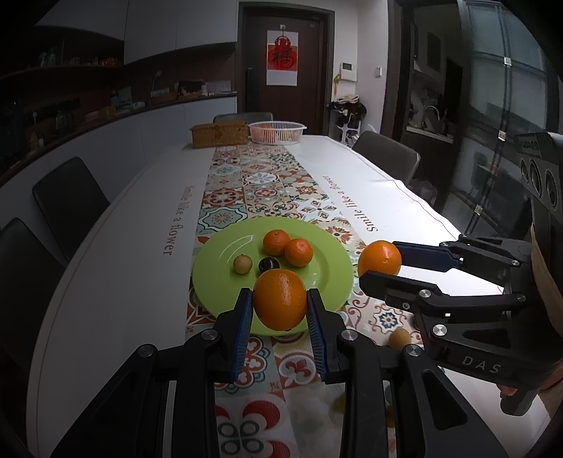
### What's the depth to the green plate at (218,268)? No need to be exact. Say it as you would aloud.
twenty-nine centimetres

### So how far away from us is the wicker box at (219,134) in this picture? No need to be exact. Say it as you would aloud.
eighty-five centimetres

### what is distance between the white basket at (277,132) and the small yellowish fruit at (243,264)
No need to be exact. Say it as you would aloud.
seventy-four centimetres

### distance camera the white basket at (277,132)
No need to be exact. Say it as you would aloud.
eighty-four centimetres

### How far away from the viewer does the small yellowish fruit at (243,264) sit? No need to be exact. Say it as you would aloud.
twenty-eight centimetres

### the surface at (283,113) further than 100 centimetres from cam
yes

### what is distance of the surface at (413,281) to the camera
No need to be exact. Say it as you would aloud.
ten centimetres

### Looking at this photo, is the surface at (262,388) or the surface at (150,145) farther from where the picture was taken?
the surface at (150,145)

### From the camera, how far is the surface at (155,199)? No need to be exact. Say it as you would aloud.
forty-nine centimetres

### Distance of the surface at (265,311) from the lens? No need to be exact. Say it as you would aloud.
eleven centimetres

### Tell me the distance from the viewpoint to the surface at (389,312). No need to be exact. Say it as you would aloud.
twenty-five centimetres

